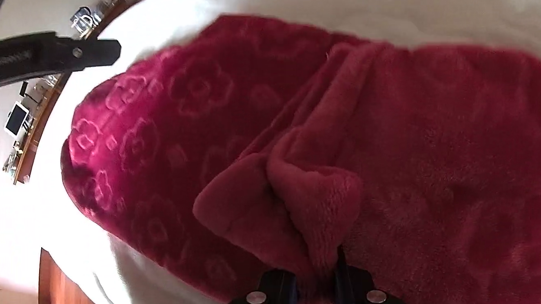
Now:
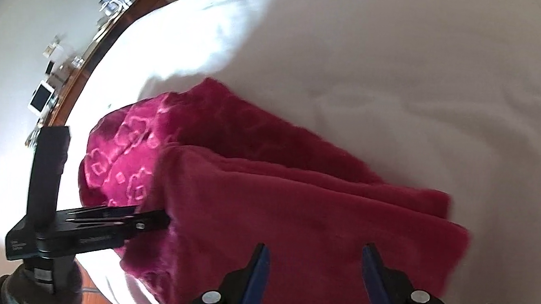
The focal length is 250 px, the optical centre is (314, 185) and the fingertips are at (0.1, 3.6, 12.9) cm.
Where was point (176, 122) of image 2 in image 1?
[185, 57]
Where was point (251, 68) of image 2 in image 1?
[267, 10]
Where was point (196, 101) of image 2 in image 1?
[212, 35]
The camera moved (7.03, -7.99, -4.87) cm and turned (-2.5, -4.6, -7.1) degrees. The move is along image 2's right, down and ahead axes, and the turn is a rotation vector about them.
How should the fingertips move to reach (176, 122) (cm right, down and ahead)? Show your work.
Match in image 1: (185, 57)
Lens distortion: too large to triangulate
Estimated depth: about 25.9 cm
Right of the camera: about -16.4 cm
Down from the camera: about -7.5 cm
Offset = (right, down, depth) - fingertips = (-16.4, -7.5, 25.9) - (0.1, 3.6, 12.9) = (-16.5, -11.1, 13.0) cm
Between the fingers? no
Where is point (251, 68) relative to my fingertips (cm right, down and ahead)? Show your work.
Match in image 1: (267, 10)
Lens distortion: too large to triangulate
Estimated depth: about 29.6 cm
Right of the camera: about -8.2 cm
Down from the camera: about -15.5 cm
Offset = (right, down, depth) - fingertips = (-8.2, -15.5, 29.6) - (0.1, 3.6, 12.9) = (-8.3, -19.1, 16.7) cm
Between the fingers? no
